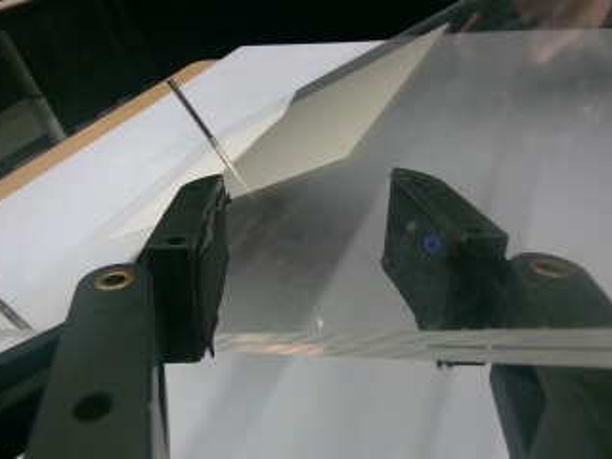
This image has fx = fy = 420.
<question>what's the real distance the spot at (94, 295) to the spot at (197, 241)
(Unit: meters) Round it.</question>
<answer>0.02 meters</answer>
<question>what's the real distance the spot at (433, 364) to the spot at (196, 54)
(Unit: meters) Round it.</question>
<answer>1.34 meters</answer>
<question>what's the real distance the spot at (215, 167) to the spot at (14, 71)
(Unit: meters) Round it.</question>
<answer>1.68 meters</answer>
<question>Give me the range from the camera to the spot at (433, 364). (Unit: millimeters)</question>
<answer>184 millimeters</answer>
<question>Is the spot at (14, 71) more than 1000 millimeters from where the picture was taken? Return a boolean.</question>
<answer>true</answer>
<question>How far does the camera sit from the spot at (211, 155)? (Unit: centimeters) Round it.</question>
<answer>38 centimeters</answer>
